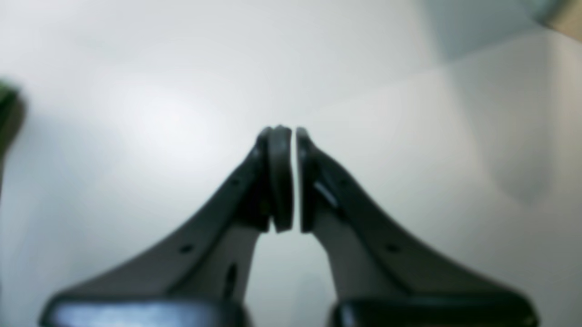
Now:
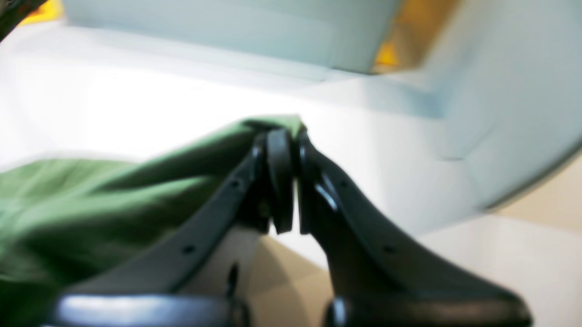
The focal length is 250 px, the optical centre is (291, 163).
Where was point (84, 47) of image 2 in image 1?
out of view
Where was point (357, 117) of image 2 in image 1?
out of view
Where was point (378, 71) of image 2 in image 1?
out of view
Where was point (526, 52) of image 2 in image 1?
out of view
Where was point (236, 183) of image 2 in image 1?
on the gripper
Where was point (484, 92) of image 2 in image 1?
out of view
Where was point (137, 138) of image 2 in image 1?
out of view
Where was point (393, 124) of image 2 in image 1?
out of view
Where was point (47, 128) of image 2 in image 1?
out of view
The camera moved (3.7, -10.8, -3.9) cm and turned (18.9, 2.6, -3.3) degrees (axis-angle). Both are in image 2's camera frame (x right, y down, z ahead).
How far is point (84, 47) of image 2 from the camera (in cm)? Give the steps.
Match in image 1: out of view, so can't triangulate
Estimated depth ≈ 50.9 cm
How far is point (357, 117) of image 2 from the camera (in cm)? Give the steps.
Match in image 1: out of view, so can't triangulate
Estimated depth ≈ 48.2 cm
